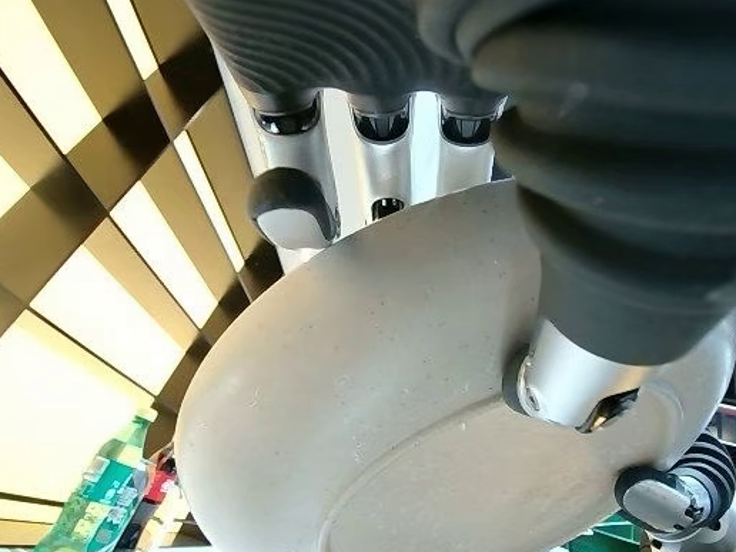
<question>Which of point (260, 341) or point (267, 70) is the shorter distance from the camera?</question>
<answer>Looks like point (267, 70).</answer>
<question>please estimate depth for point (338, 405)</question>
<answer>0.111 meters or so.</answer>
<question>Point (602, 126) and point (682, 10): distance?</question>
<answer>Around 0.012 meters.</answer>
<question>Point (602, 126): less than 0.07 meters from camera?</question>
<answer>Yes</answer>
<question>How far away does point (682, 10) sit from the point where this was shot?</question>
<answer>0.042 meters from the camera.</answer>
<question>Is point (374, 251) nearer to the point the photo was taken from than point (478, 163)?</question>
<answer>Yes</answer>
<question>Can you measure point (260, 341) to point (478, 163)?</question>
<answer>Roughly 0.085 meters in a straight line.</answer>
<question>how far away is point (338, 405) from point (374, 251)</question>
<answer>Looks like 0.040 meters.</answer>
